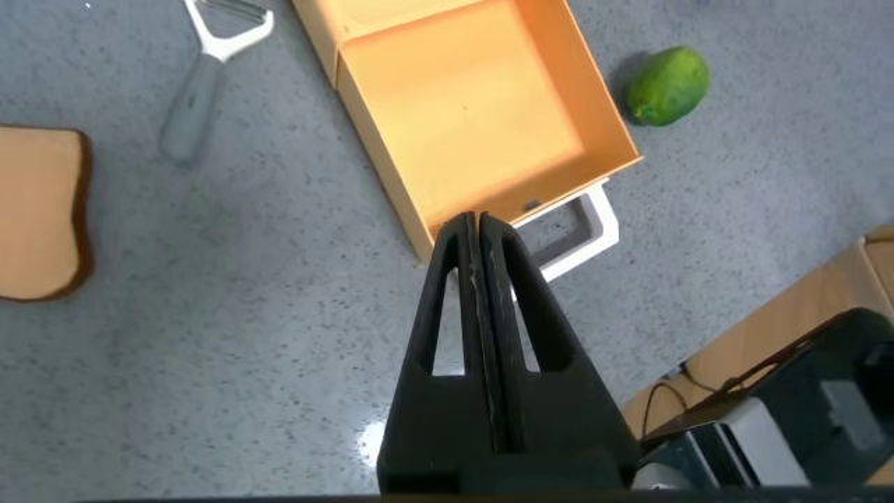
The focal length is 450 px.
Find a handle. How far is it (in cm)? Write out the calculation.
Pixel: (185, 130)
Opposite edges: (173, 160), (214, 58)
Span in pixels = sqrt((214 - 173)^2 + (160 - 58)^2) = 110 px
Actual span ≈ 8.5 cm
Depth = focal length * actual span / span in pixels = 450 * 8.5 / 110 = 34.8 cm
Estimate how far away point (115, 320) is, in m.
0.313
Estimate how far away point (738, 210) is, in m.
0.471
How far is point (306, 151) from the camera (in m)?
0.363
